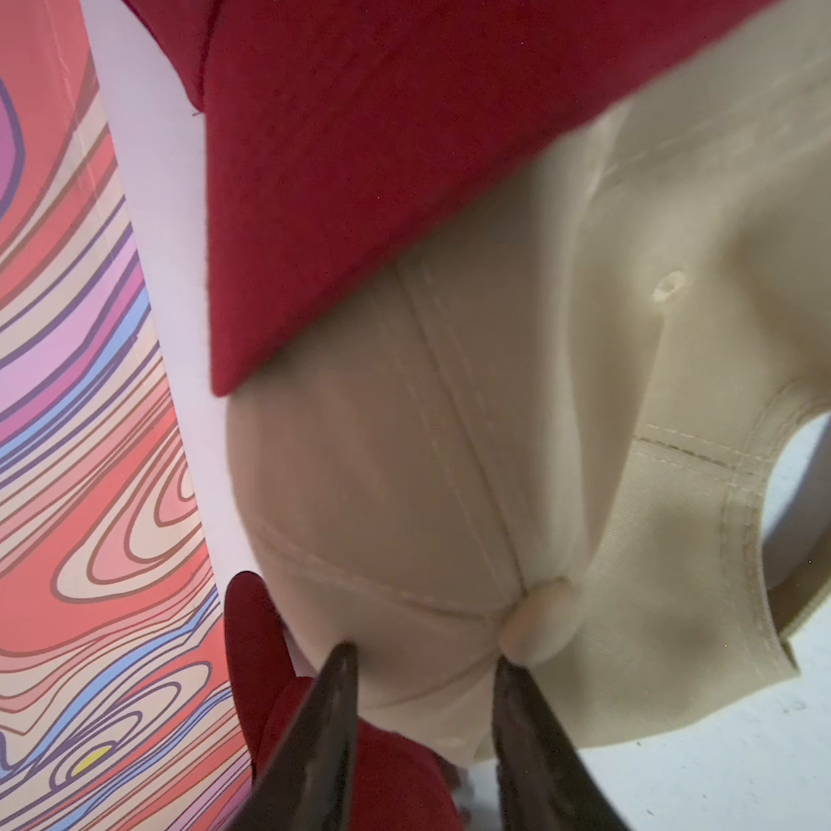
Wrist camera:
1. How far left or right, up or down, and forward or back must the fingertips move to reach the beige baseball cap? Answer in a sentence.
Head 65 mm to the right, 84 mm up and 34 mm forward.
